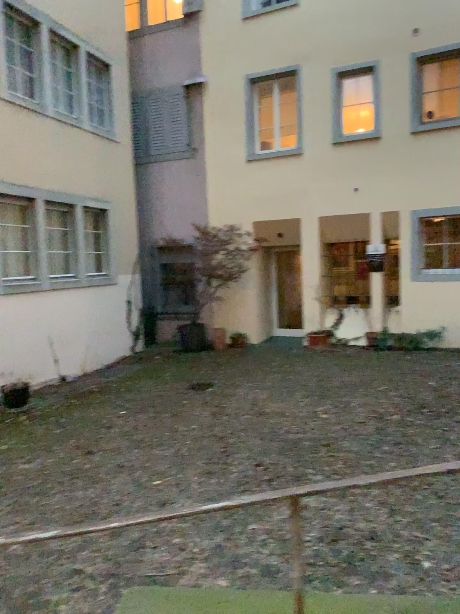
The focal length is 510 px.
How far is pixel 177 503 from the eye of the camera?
3.75 metres

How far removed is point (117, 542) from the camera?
3291 millimetres

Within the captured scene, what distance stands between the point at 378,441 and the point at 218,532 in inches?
80.3

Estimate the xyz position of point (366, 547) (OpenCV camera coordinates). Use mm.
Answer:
(800, 1433, 2955)

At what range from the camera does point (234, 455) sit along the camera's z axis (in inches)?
183

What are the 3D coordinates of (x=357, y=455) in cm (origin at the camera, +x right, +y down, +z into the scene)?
(112, 135, 443)

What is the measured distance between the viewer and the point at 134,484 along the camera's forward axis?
13.6 ft

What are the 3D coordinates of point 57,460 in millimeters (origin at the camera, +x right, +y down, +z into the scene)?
(-1570, 1465, 4648)

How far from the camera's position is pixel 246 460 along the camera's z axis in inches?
178

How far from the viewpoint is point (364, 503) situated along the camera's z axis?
3512 mm

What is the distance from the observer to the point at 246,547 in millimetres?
3074

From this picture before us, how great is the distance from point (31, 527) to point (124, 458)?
1273mm

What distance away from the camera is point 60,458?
4.70 meters

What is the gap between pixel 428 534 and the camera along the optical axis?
3080mm
